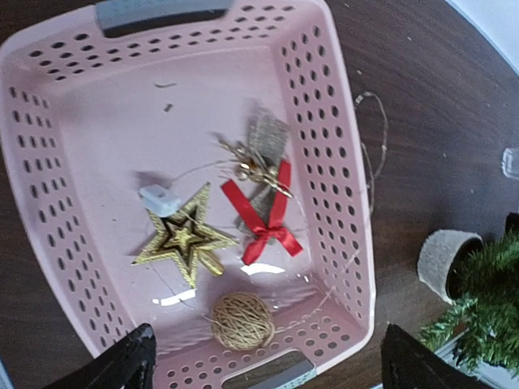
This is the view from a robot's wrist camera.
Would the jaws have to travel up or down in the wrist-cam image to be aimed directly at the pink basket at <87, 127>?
up

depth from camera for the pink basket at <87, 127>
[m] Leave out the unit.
0.175

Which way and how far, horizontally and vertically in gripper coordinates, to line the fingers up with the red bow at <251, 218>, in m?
0.016 left and 0.022 down

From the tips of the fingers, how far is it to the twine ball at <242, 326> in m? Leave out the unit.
0.123

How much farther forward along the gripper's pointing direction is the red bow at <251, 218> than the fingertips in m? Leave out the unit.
0.145

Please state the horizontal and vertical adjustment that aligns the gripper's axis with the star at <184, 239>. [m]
0.071 left and 0.032 down

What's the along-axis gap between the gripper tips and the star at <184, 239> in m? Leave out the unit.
0.124

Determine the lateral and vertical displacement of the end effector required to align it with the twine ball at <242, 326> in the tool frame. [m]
0.022 left and 0.089 down

